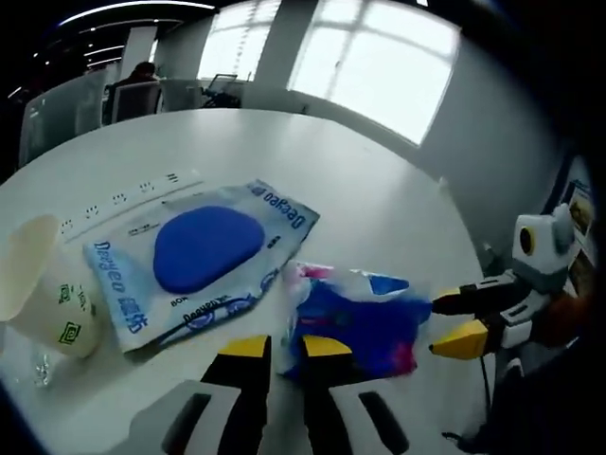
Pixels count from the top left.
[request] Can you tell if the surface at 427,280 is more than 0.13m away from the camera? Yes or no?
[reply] yes
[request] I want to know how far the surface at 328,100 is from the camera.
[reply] approx. 2.061m
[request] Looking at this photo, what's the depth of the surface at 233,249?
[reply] approx. 0.171m
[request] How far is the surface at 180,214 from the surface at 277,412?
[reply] approx. 0.192m
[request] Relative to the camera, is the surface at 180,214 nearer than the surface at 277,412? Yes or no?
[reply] no
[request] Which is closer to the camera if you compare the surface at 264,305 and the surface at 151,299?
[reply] the surface at 151,299
